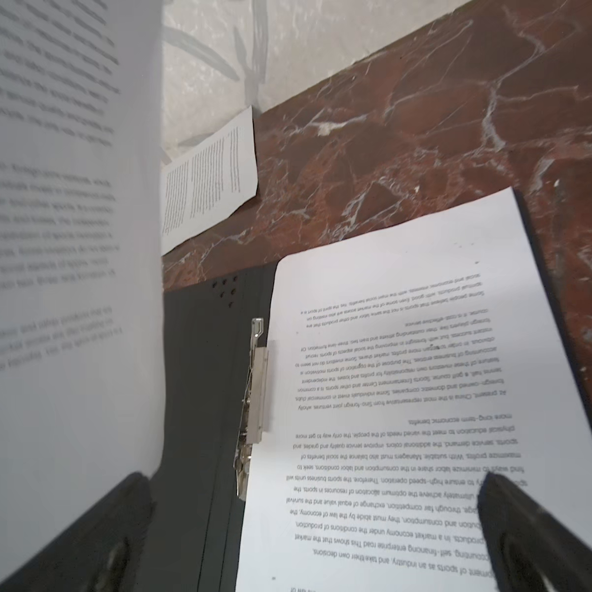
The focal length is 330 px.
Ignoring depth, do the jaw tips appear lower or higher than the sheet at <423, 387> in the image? lower
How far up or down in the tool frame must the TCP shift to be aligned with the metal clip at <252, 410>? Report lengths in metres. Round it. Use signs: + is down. +0.12
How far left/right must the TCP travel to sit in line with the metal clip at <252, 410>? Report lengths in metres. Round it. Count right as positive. -0.05
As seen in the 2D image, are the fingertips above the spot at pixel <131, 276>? no
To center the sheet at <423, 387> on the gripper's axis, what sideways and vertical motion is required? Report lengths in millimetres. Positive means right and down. [+77, +62]
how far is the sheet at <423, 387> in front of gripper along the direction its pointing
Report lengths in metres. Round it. 0.11
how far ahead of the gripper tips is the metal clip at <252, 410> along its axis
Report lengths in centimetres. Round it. 15
